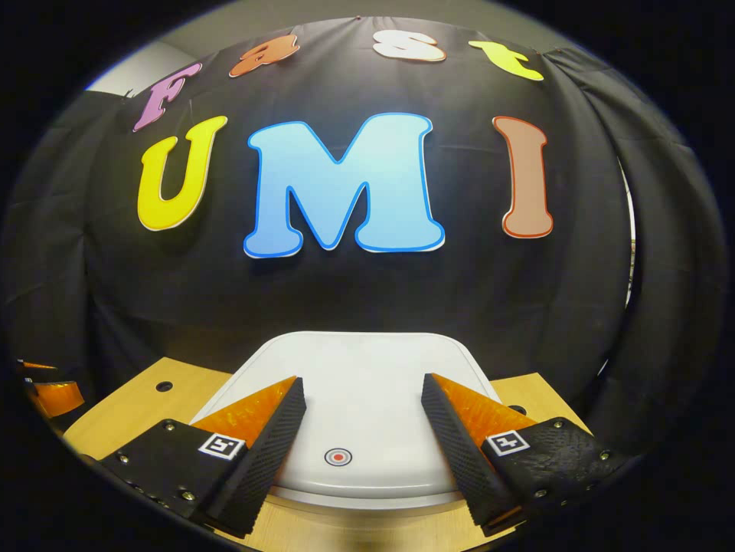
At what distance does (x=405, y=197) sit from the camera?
1.248 feet

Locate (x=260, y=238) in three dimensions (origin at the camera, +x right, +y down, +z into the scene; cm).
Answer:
(-18.8, -7.9, 41.7)

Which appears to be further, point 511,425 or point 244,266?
point 244,266

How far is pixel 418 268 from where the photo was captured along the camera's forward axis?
0.429m

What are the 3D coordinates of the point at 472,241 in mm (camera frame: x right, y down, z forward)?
(188, -75, 424)

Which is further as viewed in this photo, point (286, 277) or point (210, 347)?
point (210, 347)

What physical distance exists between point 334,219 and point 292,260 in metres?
0.113

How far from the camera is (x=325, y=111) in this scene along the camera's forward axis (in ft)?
1.228

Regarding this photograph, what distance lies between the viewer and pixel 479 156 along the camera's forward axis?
376mm

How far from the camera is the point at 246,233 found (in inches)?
17.04

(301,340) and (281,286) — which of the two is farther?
(281,286)

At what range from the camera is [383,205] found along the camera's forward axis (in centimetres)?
38.5

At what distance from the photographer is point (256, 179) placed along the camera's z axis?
40.6cm

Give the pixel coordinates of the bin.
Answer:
(359,399)

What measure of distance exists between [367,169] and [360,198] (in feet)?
0.182

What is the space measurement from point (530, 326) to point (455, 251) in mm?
297

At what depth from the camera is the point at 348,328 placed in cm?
47.2

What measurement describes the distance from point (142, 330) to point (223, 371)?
1.144 ft
